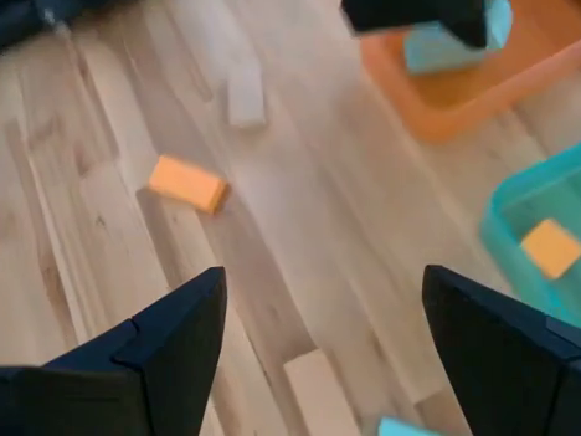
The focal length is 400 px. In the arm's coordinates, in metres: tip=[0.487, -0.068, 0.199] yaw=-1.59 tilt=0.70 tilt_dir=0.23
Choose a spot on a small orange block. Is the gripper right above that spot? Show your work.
Small orange block: at (551, 247)
Spot straight below the gripper: (359, 321)
Offset right in the image: about 0.128 m
Offset up in the image: about 0.044 m
Image right, in the arm's axes = (cos(yaw), sin(yaw)) = (cos(-1.59), sin(-1.59)) = (-0.019, -1.000)
Image up, in the arm's axes = (-sin(yaw), cos(yaw)) = (1.000, -0.019)
Move = offset right * image right + offset up * image up = 0.128 * (-0.019, -1.000) + 0.044 * (1.000, -0.019) = (0.042, -0.129) m
Target = tip + move = (0.487, -0.068) + (0.042, -0.129) = (0.529, -0.197) m
Length of the move = sqrt(0.042^2 + (-0.129)^2) = 0.136 m
Lined up (within 0.02 m)? 0.136 >= 0.02, so no
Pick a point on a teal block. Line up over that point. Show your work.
Teal block: at (436, 52)
Spot straight below the gripper: (359, 321)
Offset right in the image: about 0.072 m
Offset up in the image: about 0.207 m
Image right, in the arm's axes = (cos(yaw), sin(yaw)) = (cos(-1.59), sin(-1.59)) = (-0.019, -1.000)
Image up, in the arm's axes = (-sin(yaw), cos(yaw)) = (1.000, -0.019)
Move = offset right * image right + offset up * image up = 0.072 * (-0.019, -1.000) + 0.207 * (1.000, -0.019) = (0.206, -0.076) m
Target = tip + move = (0.487, -0.068) + (0.206, -0.076) = (0.693, -0.144) m
Length of the move = sqrt(0.206^2 + (-0.076)^2) = 0.220 m
Lined up before the move (within 0.02 m)? 0.220 >= 0.02, so no
